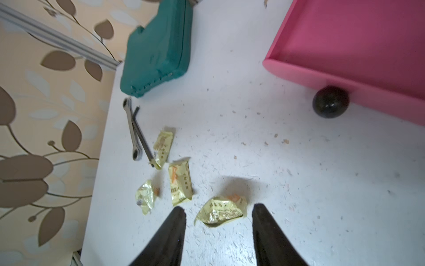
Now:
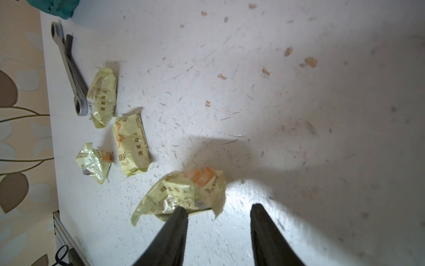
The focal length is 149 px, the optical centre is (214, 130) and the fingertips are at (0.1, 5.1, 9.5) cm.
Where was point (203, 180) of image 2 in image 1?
[234, 200]
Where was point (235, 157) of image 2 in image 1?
[251, 189]
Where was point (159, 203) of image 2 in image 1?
[207, 214]
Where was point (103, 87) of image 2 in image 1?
[165, 143]
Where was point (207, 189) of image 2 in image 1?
[237, 203]
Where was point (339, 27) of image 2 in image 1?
[295, 128]
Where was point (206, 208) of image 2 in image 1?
[236, 215]
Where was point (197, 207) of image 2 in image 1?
[231, 216]
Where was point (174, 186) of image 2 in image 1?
[219, 202]
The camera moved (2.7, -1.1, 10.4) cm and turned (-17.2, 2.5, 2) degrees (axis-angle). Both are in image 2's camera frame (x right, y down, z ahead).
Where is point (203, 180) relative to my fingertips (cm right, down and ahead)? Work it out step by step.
Match in image 1: (234, 200)
Lens distortion: small, but non-square pixels can throw off triangulation
Depth ≈ 10.1 cm
Right of the camera ≈ -0.8 cm
Down from the camera ≈ 3.2 cm
Offset = (right, down, depth) − fingertips = (-0.8, 3.2, 10.1) − (0.1, 5.1, 9.5) = (-0.9, -1.9, 0.6) cm
Would closing now pinch that exact spot? maybe
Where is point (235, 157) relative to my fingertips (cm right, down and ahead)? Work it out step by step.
Match in image 1: (251, 189)
Lens distortion: small, but non-square pixels can throw off triangulation
Depth ≈ 11.7 cm
Right of the camera = (x − centre x) × depth ÷ focal length = (235 − 214) × 11.7 ÷ 149 = 1.6 cm
Down from the camera = (y − centre y) × depth ÷ focal length = (157 − 130) × 11.7 ÷ 149 = 2.1 cm
Offset = (right, down, depth) − fingertips = (1.6, 2.1, 11.7) − (0.1, 5.1, 9.5) = (1.5, -3.0, 2.2) cm
Would closing now pinch that exact spot? no
